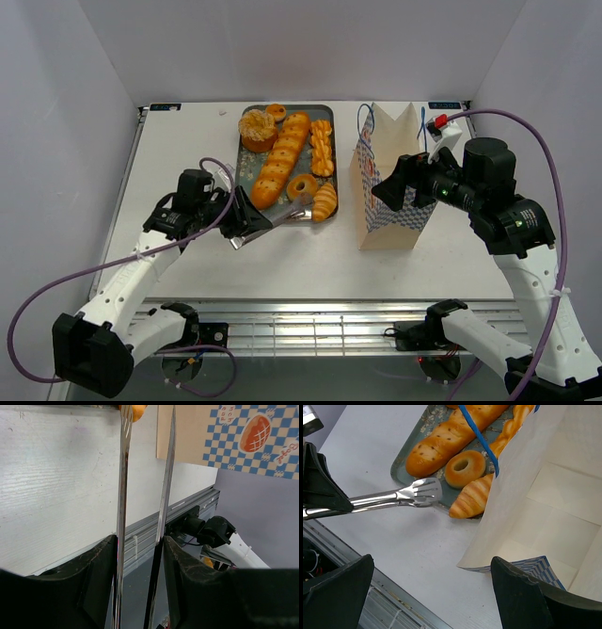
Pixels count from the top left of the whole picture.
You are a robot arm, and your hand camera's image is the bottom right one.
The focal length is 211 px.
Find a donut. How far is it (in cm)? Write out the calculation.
Position in the image: (465, 468)
Opposite edges: (445, 480), (483, 457)
Size in the image = √((483 − 445)² + (480 − 457)²) = 44 px
True size ≈ 9.9 cm
Depth = focal length × true size ÷ size in the image = 211 × 9.9 ÷ 44 = 47.5 cm
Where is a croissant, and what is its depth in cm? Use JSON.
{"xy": [470, 495], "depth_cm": 43.4}
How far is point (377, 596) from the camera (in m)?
0.529
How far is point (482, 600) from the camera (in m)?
0.438
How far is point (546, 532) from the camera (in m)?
0.421
